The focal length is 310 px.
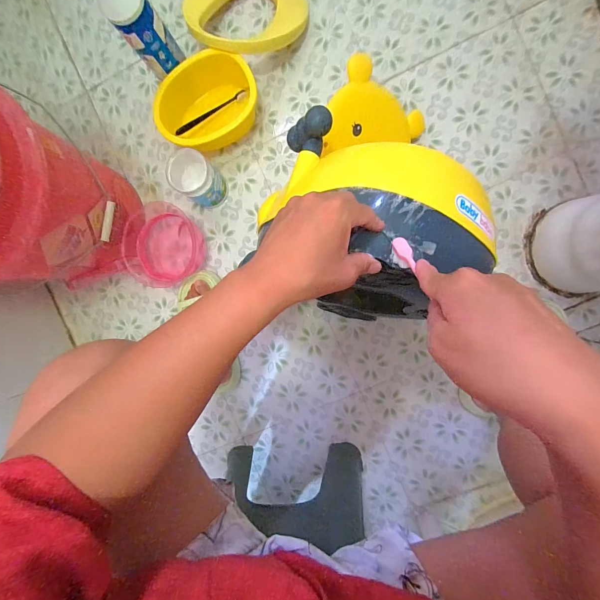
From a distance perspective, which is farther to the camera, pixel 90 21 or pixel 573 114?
pixel 90 21

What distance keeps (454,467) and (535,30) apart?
0.957 meters

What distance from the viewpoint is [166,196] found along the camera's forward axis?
0.726 meters

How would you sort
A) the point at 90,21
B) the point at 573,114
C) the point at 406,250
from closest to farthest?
the point at 406,250
the point at 573,114
the point at 90,21

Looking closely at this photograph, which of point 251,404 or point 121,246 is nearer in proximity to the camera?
point 121,246

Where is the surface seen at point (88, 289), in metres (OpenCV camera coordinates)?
(-0.521, -0.025, 0.755)

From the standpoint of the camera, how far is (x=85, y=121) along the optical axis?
0.731 metres

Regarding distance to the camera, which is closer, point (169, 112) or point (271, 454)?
point (169, 112)

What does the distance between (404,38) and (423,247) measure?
0.625 meters

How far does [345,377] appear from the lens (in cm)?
70.7

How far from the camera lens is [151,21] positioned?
531mm

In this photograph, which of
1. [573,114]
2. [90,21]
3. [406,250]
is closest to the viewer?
[406,250]

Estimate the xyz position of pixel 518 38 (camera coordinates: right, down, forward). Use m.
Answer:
(0.464, -0.552, 0.648)

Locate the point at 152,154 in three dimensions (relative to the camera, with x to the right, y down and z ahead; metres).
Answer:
(-0.347, -0.342, 0.723)

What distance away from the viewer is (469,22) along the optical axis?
656 mm

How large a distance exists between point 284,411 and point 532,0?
103.5 centimetres

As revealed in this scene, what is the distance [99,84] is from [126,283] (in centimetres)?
47.7

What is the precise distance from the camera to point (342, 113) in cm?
53.8

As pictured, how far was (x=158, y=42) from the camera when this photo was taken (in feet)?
1.825

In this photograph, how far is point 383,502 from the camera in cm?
71.6

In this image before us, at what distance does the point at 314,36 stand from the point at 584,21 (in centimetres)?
56.9

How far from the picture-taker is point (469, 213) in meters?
0.343

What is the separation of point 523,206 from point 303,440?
71.8 centimetres
